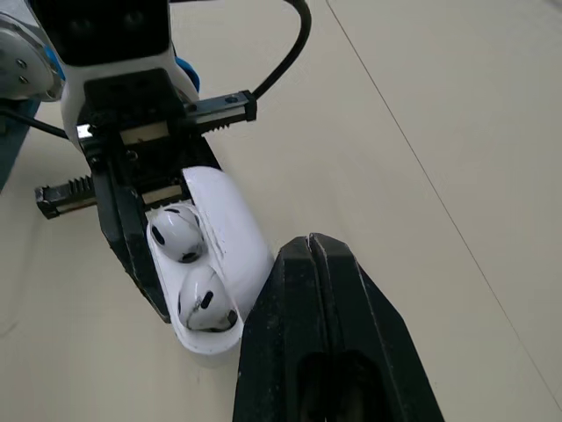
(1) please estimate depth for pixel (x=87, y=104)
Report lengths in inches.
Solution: 5.3
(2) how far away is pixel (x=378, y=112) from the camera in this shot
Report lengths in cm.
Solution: 36.8
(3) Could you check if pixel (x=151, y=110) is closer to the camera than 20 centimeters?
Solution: Yes.
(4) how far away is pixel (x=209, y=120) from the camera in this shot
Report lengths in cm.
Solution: 14.9
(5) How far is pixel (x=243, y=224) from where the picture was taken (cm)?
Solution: 9.1
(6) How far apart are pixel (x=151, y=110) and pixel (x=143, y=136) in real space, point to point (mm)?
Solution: 11
